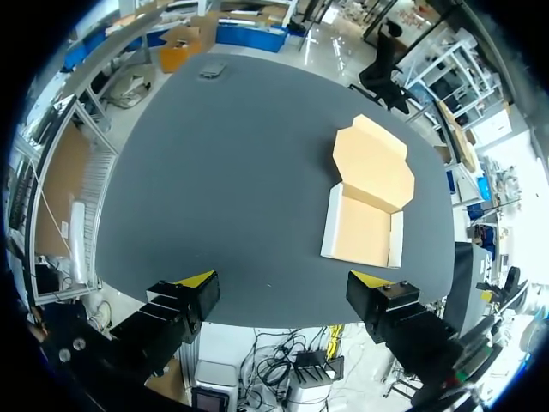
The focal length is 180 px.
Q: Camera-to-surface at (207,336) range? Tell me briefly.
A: Roughly 769 mm from the viewpoint.
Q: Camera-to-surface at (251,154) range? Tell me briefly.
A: Roughly 345 mm from the viewpoint.
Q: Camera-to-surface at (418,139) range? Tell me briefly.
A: Roughly 572 mm from the viewpoint.
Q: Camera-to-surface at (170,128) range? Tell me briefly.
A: Roughly 308 mm from the viewpoint.
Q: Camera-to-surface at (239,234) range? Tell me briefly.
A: Roughly 308 mm from the viewpoint.
